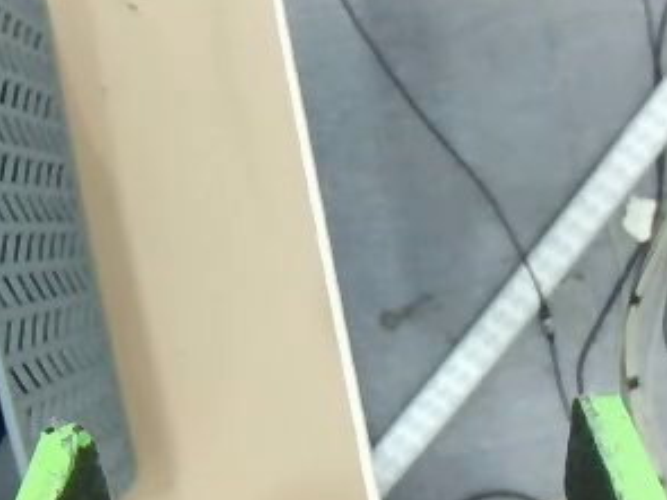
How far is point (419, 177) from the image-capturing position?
126.8 cm

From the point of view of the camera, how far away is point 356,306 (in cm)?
128.7

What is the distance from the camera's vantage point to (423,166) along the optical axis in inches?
49.87

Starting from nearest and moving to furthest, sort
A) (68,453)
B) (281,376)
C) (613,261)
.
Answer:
(68,453) < (281,376) < (613,261)

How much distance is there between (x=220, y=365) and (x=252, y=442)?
0.042 m

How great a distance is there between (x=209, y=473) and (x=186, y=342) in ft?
0.223

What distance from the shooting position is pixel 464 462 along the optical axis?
1293 mm

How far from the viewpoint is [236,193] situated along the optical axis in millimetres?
399

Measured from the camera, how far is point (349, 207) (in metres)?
1.281

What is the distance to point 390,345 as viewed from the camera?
128.3cm

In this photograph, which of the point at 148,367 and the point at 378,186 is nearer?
the point at 148,367

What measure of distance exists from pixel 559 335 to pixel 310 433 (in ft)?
3.099

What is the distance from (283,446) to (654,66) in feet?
3.492

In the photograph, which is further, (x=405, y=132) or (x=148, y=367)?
(x=405, y=132)

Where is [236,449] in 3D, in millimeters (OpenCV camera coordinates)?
(-49, 99, 403)

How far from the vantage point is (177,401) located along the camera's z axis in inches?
15.98

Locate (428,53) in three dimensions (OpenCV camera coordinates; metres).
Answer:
(0.147, -0.307, 1.258)

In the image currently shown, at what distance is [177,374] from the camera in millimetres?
405

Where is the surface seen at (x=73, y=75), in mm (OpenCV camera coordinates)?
(-134, -90, 406)

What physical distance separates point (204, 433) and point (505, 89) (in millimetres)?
971

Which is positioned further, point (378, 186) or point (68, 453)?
point (378, 186)

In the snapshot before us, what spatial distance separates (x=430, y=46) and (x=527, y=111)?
183 mm

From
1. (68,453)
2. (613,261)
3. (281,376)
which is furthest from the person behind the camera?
(613,261)
